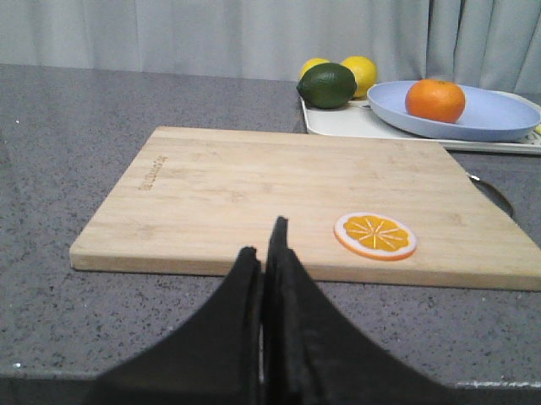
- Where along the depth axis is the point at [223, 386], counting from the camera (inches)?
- The camera is 2.2in from the point at [223, 386].
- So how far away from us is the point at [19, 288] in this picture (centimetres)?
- The point at [19, 288] sits about 26.3cm away.
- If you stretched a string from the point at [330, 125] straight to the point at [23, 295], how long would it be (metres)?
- Approximately 0.421m.
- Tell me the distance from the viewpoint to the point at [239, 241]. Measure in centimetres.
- Maybe 29.4cm.
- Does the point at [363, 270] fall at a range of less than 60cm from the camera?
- Yes
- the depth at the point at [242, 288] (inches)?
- It's 3.8in away.
